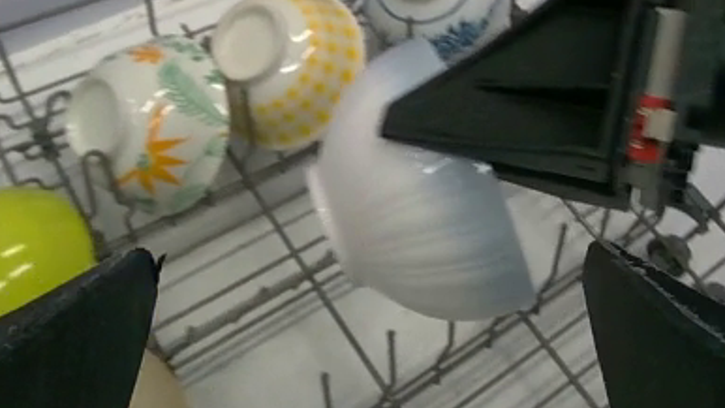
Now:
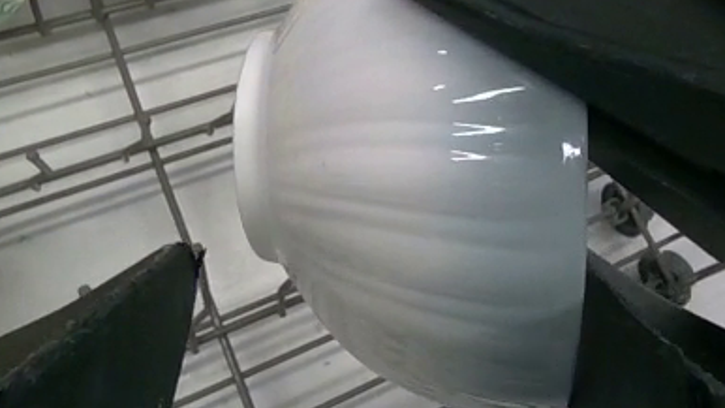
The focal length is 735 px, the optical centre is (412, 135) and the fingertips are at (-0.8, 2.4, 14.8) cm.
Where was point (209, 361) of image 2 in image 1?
out of view
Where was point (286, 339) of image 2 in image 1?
[442, 402]
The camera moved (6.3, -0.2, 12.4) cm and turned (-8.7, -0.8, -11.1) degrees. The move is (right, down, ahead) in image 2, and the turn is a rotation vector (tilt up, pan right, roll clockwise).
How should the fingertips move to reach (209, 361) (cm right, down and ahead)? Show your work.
Match in image 1: out of view, so can't triangulate
Estimated depth ≈ 35.8 cm
Right of the camera = (x - centre x) · depth / focal length = (209 - 412) · 35.8 / 735 = -9.9 cm
Down from the camera = (y - centre y) · depth / focal length = (361 - 135) · 35.8 / 735 = 11.0 cm
Offset = (right, down, depth) - fingertips = (-9.9, 11.0, 35.8) - (-0.8, 2.4, 14.8) = (-9.1, 8.6, 21.0) cm
Between the fingers? no
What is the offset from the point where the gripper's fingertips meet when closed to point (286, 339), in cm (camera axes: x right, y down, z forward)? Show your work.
Match in image 1: (442, 402)
Lens distortion: small
With the camera's turn undone = (442, 402) rotated by (8.7, 0.8, 11.1) degrees = (411, 284)
Disparity in x = 411 - 286 = 125 px
Pixels from centre = 411 - 412 = -1 px
Depth = (focal length · move right - pixels from centre · move ahead) / disparity = (735 · 6.3 - (-1) · 12.4) / 125 = (4630.5 - (-12.4)) / 125 = 4642.9 / 125 = 37.1 cm
Right of the camera = (x - centre x) · depth / focal length = (286 - 412) · 37.1 / 735 = -6.4 cm
Down from the camera = (y - centre y) · depth / focal length = (339 - 135) · 37.1 / 735 = 10.3 cm
Offset = (right, down, depth) - fingertips = (-6.4, 10.3, 37.1) - (-0.8, 2.4, 14.8) = (-5.6, 7.9, 22.3) cm
Between the fingers? no
